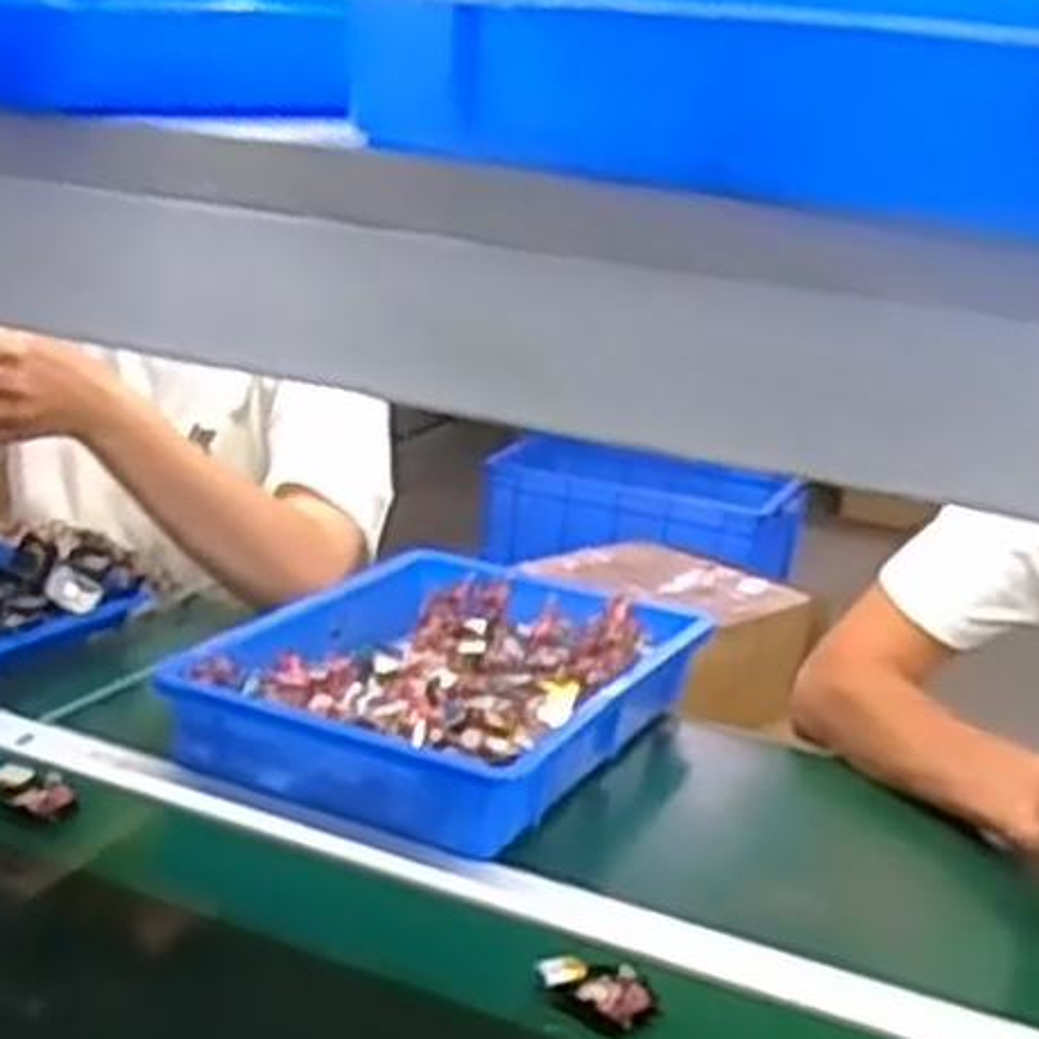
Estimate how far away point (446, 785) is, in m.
1.099
